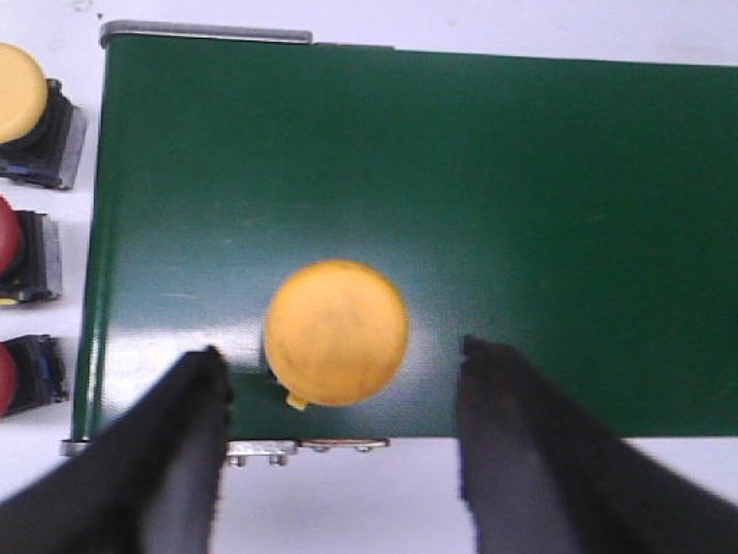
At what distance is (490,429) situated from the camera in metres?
0.11

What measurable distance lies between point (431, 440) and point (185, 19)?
0.757 ft

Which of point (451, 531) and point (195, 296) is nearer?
point (195, 296)

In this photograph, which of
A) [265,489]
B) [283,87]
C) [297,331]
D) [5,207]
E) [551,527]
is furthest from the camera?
[265,489]

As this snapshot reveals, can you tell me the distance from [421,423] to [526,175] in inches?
4.06

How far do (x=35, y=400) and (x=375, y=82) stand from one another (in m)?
0.18

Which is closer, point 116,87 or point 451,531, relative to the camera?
point 116,87

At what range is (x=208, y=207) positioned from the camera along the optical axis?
25.7cm

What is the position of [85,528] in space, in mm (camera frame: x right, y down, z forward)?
(-26, 23, 67)

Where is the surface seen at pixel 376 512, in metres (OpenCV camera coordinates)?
(0.003, 0.104, 0.323)

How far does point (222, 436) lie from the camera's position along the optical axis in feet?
0.37

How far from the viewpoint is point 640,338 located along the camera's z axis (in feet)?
0.91

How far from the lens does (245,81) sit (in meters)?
0.26

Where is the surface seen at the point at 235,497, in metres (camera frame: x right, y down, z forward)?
(-0.058, 0.095, 0.314)

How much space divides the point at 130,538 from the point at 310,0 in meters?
0.32

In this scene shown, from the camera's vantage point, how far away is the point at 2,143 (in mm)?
261

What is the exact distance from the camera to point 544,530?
0.09 metres

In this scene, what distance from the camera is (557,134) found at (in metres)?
0.28

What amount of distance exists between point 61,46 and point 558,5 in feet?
0.81

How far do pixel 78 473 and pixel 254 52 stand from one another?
216 millimetres

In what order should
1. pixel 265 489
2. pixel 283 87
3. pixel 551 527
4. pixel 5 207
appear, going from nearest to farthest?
pixel 551 527, pixel 5 207, pixel 283 87, pixel 265 489

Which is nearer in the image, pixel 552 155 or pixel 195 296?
pixel 195 296

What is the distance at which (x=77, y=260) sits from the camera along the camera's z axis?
312 mm
